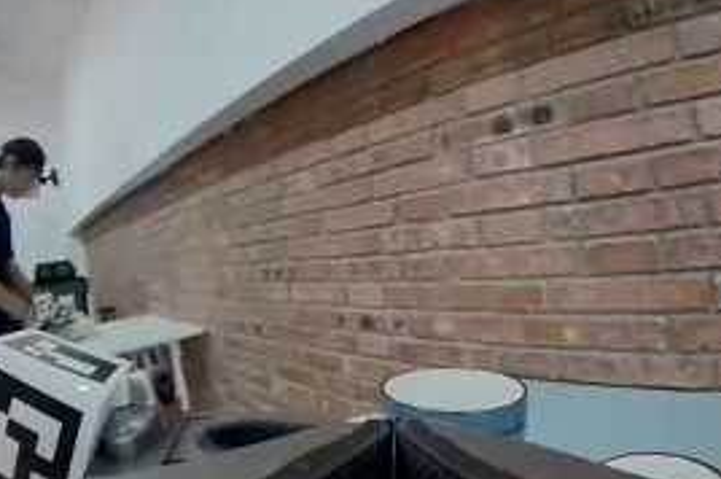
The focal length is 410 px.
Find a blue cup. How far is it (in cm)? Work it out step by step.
Pixel: (450, 402)
Edge pixels: (382, 389), (527, 407)
Span in the image = sqrt((527 - 382)^2 + (407 - 389)^2) = 146 px
Real span: about 7.3 cm
Distance = focal length * real span / span in the image = 410 * 7.3 / 146 = 20.5 cm
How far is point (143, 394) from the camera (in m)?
0.18
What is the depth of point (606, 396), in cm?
54.3
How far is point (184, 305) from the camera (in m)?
1.65
